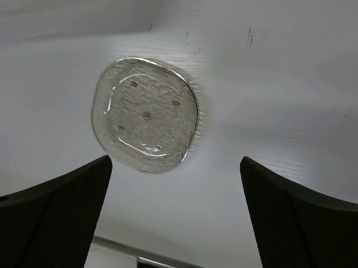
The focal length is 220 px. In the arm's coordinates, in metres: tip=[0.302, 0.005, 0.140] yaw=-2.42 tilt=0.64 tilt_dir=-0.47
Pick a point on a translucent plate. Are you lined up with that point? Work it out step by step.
Translucent plate: at (146, 123)
Where the gripper would land if lowered straight down: (208, 118)
Offset right in the image ≈ -0.085 m
Offset up in the image ≈ -0.012 m
Image right, in the arm's axes = (cos(yaw), sin(yaw)) = (cos(-2.42), sin(-2.42)) = (-0.751, -0.661)
Image up, in the arm's axes = (-sin(yaw), cos(yaw)) = (0.661, -0.751)
Move = offset right * image right + offset up * image up = -0.085 * (-0.751, -0.661) + (-0.012) * (0.661, -0.751) = (0.056, 0.065) m
New position = tip + move = (0.302, 0.005) + (0.056, 0.065) = (0.358, 0.070) m
Length of the move = sqrt(0.056^2 + 0.065^2) = 0.086 m
Lined up (within 0.02 m)? 0.086 >= 0.02, so no
